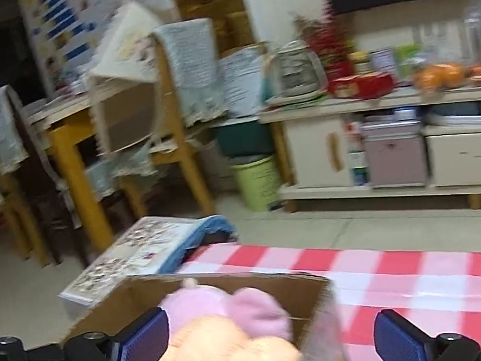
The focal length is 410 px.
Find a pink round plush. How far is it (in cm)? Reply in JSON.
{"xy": [256, 311], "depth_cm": 27.2}
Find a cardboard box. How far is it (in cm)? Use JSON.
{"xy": [305, 296], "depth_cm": 30.2}
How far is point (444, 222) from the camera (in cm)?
124.0
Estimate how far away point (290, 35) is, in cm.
154.2
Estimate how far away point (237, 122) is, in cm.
159.5
